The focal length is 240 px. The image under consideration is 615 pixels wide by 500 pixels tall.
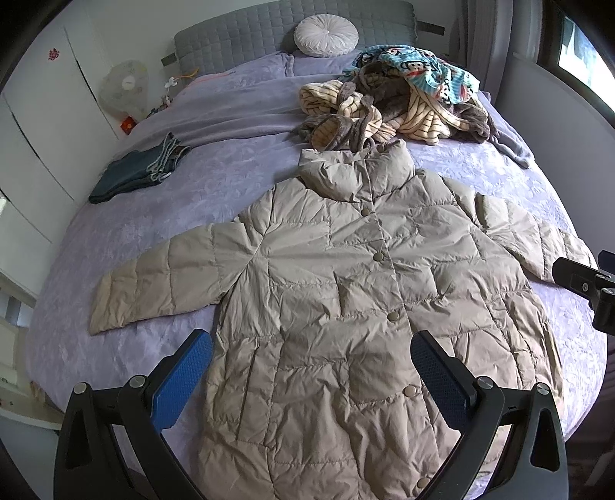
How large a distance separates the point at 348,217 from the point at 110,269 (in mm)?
546

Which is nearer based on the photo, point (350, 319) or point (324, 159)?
point (350, 319)

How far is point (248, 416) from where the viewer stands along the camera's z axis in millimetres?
240

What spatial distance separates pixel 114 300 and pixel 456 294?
602 millimetres

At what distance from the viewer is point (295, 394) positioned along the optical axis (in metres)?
0.25

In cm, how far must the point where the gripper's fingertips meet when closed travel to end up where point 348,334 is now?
16.6

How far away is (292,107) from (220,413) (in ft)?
2.65

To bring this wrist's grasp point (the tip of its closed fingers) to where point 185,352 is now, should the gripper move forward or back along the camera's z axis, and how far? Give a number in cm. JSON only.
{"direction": "back", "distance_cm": 4.3}

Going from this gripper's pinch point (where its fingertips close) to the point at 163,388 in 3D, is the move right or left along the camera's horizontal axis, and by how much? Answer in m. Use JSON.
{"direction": "left", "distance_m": 0.053}

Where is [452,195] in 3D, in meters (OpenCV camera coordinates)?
(0.266, -0.128, 0.378)

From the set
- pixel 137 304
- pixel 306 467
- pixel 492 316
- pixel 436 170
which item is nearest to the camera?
pixel 306 467

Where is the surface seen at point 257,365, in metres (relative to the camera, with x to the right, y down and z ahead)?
(-0.070, 0.133, 0.283)

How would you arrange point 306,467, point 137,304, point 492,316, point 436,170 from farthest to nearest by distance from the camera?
point 436,170 → point 137,304 → point 492,316 → point 306,467

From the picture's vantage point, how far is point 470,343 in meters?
0.24

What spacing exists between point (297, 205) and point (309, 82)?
68.7 centimetres

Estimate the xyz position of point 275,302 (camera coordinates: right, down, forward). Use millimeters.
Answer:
(-50, 54, 323)

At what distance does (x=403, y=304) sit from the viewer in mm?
297

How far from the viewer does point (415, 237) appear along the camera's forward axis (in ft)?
1.17

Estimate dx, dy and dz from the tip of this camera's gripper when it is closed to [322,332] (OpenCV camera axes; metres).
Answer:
(0.014, 0.052, 0.156)

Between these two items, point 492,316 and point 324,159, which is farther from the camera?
point 324,159

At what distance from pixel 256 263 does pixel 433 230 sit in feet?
0.95

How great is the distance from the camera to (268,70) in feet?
3.08

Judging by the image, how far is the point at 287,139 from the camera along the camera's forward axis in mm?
576

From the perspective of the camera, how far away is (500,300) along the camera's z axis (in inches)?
10.70

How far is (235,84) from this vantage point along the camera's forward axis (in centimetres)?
93.7

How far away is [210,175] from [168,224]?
16.5 cm

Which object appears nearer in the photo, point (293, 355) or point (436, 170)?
point (293, 355)
